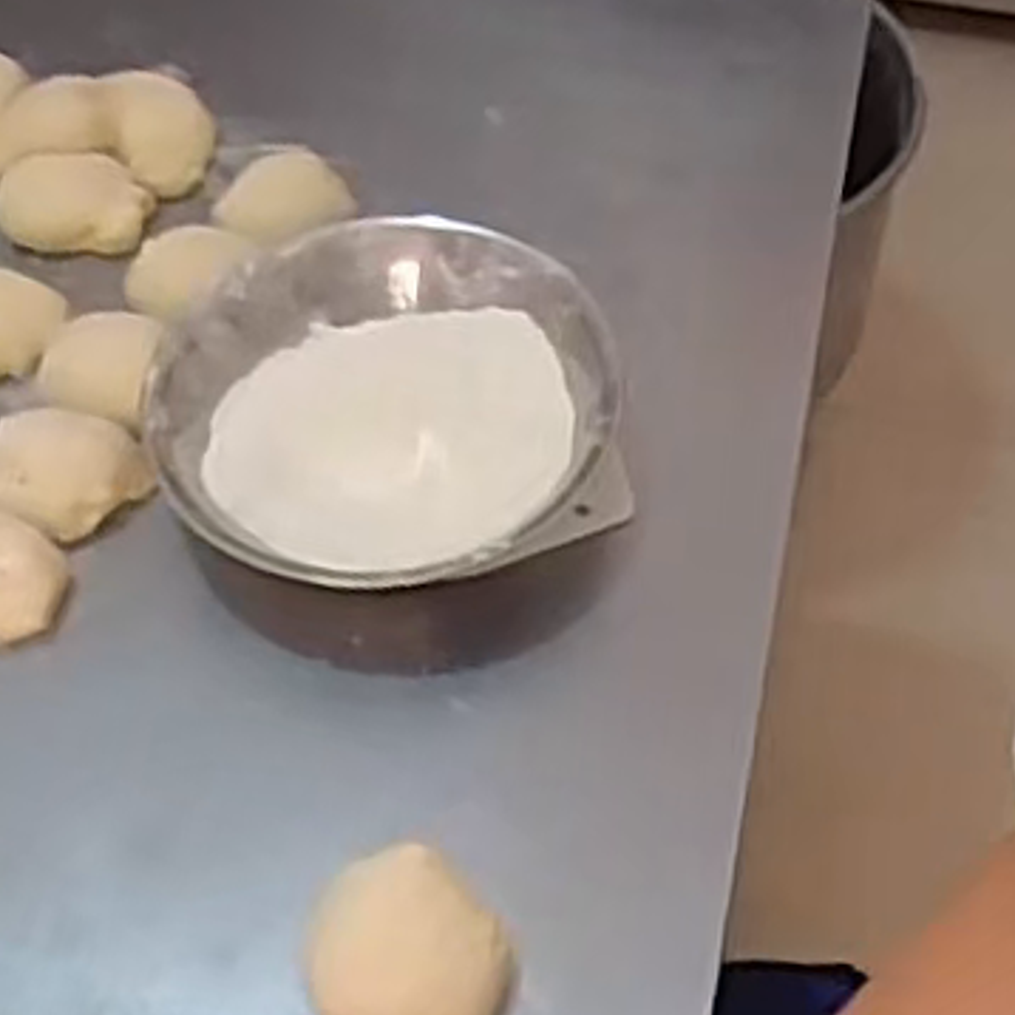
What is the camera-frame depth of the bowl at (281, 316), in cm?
68.0
